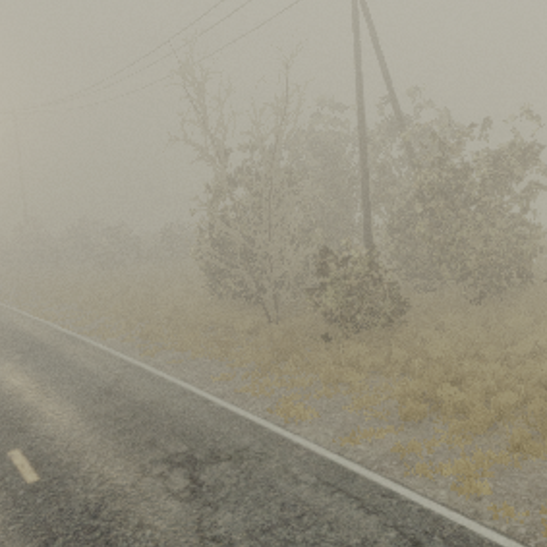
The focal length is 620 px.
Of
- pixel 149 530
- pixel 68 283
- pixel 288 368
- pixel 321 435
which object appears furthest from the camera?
pixel 68 283

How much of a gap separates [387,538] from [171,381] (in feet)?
28.7

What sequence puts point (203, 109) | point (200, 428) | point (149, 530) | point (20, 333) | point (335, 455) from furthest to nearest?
point (20, 333) → point (203, 109) → point (200, 428) → point (335, 455) → point (149, 530)

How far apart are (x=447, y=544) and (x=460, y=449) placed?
275cm

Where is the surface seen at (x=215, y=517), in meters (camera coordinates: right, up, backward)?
(-0.66, -3.19, -8.91)

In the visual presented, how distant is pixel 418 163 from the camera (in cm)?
1659

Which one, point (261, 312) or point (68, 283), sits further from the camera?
point (68, 283)

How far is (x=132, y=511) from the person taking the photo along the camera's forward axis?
31.2ft

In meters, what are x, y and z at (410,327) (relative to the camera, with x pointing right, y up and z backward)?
(3.62, -1.36, -15.73)

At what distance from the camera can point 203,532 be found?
859 centimetres

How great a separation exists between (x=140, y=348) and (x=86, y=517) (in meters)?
10.5

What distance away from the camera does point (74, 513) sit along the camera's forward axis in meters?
9.79

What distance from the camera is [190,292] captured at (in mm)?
26609

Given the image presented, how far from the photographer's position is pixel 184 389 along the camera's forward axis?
48.7 feet

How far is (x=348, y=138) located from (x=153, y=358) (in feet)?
40.7

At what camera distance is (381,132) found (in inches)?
891

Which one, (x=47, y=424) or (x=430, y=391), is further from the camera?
(x=47, y=424)

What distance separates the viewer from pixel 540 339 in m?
13.4

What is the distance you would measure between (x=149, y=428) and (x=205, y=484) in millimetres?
3022

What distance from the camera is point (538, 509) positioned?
312 inches

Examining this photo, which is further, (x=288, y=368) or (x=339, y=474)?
(x=288, y=368)

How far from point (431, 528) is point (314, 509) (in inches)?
65.1
